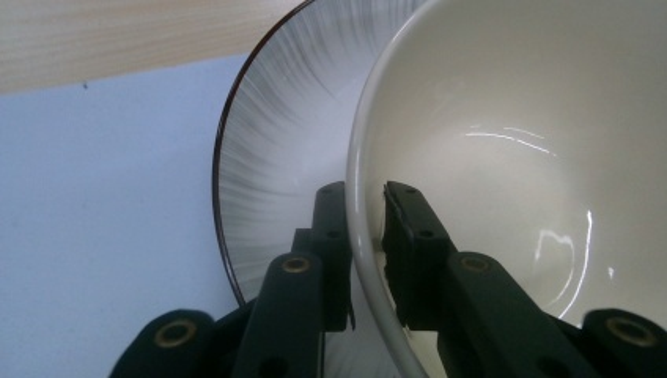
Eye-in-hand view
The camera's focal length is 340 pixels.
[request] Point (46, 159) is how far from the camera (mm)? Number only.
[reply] 126
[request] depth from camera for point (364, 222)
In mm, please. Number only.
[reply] 80
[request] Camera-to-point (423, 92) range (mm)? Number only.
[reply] 116
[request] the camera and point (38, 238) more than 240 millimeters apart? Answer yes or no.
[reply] no
